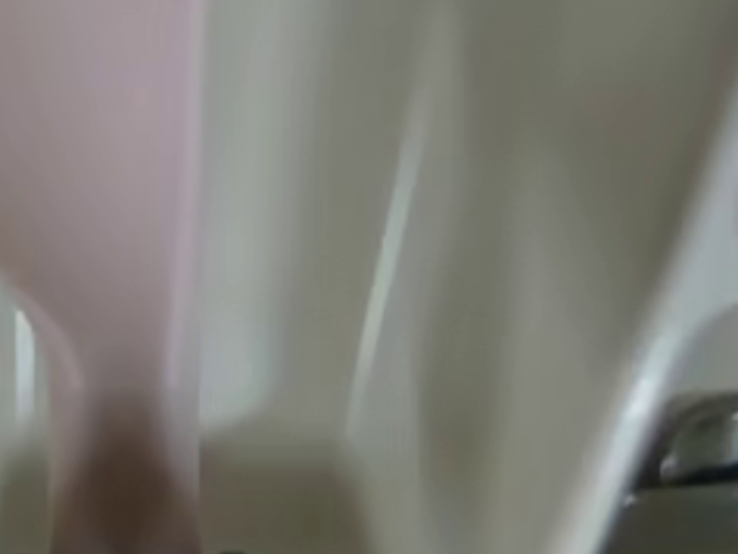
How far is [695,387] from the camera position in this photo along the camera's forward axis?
18.4 centimetres

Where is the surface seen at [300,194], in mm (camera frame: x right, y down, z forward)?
(-10, -12, 148)

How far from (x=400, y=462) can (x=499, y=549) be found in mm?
25

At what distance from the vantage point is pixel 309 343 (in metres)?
0.16

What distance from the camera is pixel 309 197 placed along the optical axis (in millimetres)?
148

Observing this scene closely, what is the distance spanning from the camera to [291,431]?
0.561 ft

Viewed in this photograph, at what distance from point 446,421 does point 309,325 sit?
0.03 meters

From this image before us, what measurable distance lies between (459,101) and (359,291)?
36 millimetres

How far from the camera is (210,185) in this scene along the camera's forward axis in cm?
14.4

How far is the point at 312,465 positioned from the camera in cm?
17.6

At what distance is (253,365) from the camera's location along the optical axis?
0.16 metres

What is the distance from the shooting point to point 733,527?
19.8 centimetres

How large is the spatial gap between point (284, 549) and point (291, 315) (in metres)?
0.05

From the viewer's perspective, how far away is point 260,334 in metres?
0.16

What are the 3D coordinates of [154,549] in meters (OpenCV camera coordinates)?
(-0.020, 0.025, 0.092)

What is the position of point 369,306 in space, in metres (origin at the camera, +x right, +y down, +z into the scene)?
(-0.001, 0.004, 0.158)
